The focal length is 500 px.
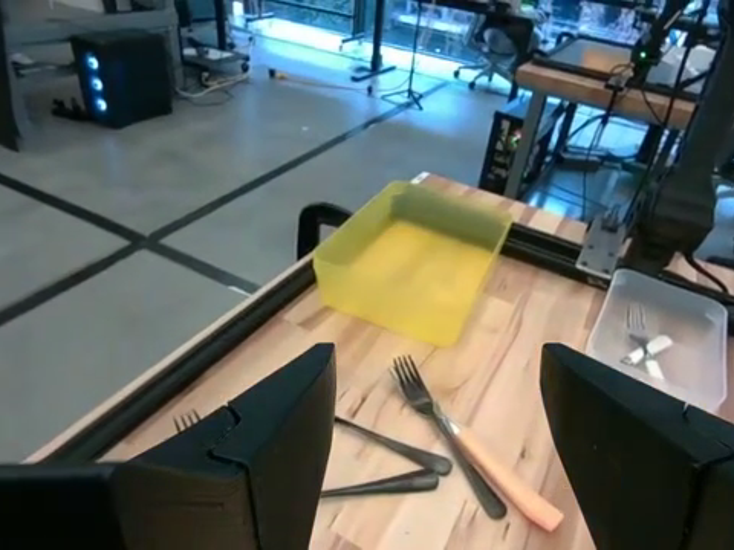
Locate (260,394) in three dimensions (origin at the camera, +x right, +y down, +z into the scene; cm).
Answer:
(-1.7, 1.9, 8.0)

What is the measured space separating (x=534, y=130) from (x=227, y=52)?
3.046 metres

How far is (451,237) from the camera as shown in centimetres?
73.5

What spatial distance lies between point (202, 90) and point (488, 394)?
3663 mm

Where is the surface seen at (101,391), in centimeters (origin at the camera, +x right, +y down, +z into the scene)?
(-76.7, 34.0, 146.7)

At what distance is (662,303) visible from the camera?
58.8 cm

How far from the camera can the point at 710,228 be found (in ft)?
1.833

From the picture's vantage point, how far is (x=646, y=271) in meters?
0.625

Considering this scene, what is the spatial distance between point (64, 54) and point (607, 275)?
350.0cm

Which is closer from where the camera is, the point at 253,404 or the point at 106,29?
the point at 253,404

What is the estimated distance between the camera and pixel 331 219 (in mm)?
688

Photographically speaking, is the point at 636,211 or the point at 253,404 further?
the point at 636,211

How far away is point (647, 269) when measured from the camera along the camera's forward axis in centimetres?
62.4

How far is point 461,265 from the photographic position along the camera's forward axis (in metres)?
0.682

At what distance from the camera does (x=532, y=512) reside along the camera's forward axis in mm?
382

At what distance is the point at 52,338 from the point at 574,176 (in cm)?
258.0

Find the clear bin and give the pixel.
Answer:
[659,332]

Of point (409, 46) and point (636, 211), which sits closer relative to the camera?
point (636, 211)
